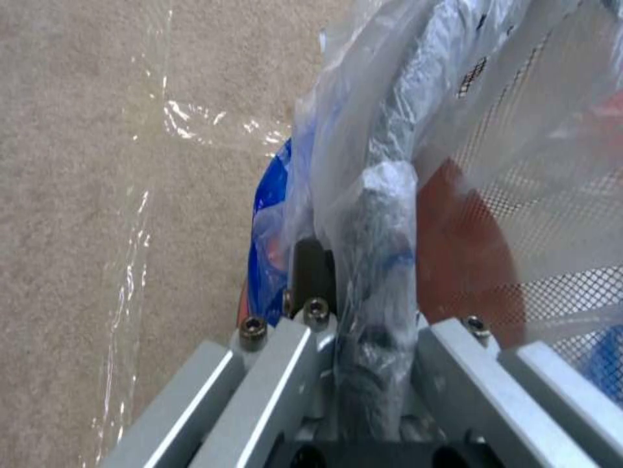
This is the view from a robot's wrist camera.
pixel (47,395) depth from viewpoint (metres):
0.296
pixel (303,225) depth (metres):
0.145
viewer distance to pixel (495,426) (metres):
0.063
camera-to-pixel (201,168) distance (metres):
0.389
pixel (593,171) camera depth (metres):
0.167
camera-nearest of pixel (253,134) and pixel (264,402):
pixel (264,402)
